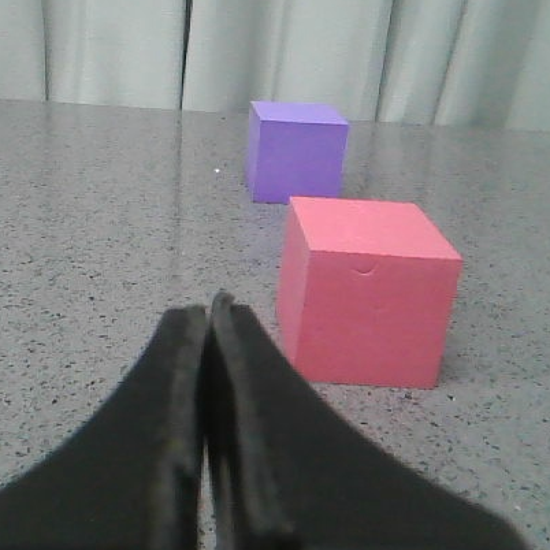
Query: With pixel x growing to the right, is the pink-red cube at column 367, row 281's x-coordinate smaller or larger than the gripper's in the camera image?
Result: Larger
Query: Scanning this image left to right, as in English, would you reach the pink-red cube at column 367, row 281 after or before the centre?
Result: After
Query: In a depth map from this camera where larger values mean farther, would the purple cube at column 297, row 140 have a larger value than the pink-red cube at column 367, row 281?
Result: Yes
